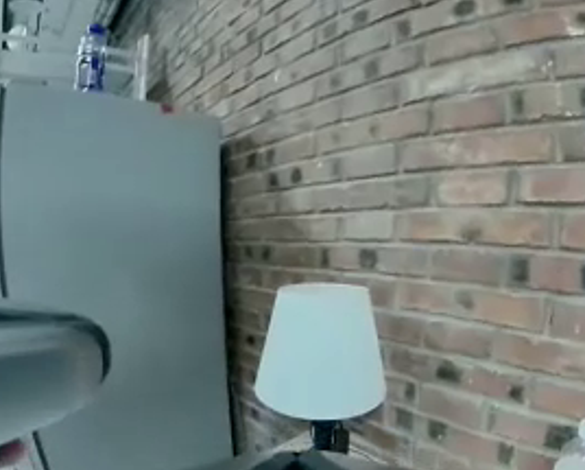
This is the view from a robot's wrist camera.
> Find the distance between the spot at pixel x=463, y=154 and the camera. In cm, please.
46.6 cm
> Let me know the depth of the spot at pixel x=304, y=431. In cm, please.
71.3 cm
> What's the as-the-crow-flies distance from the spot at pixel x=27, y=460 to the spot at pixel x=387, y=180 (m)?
0.887 m
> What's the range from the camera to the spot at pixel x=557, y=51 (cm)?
36.0 cm
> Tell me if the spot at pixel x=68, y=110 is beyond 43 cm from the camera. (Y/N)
Y
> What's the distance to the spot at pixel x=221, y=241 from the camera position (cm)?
95.1 cm
